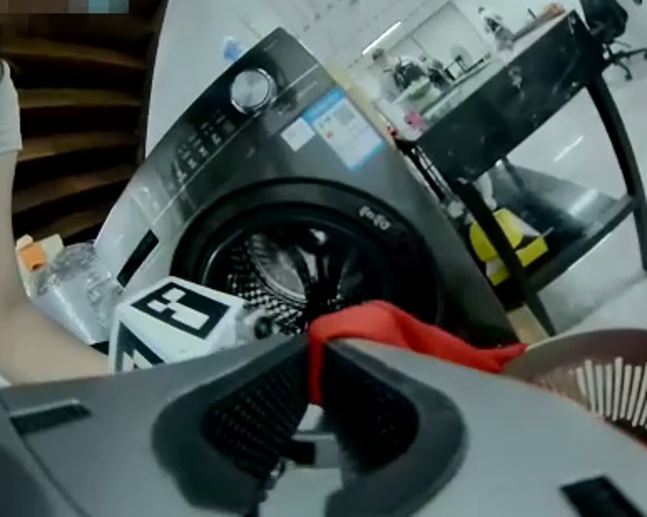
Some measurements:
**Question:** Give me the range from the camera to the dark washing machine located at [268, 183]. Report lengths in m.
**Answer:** 0.351 meters

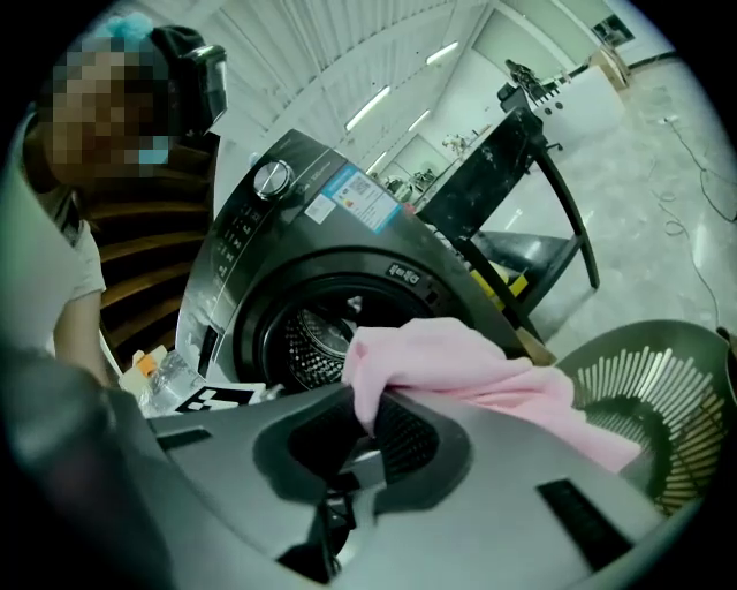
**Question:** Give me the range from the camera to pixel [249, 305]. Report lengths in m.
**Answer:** 0.265 meters

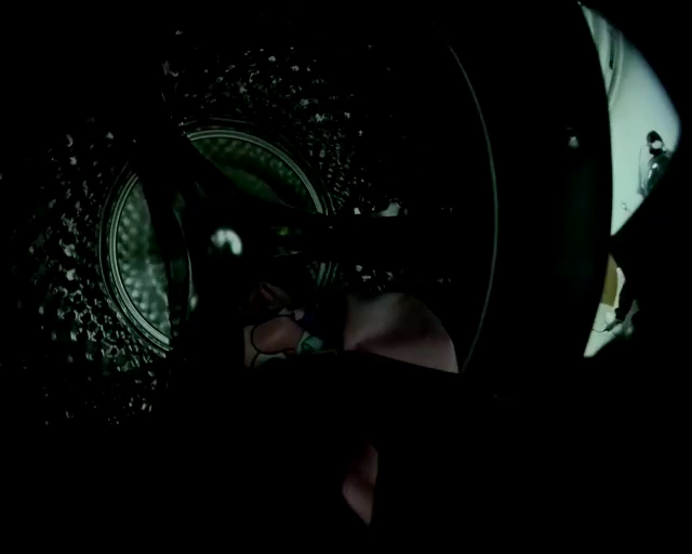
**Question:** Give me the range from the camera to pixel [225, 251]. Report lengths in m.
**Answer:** 0.317 meters

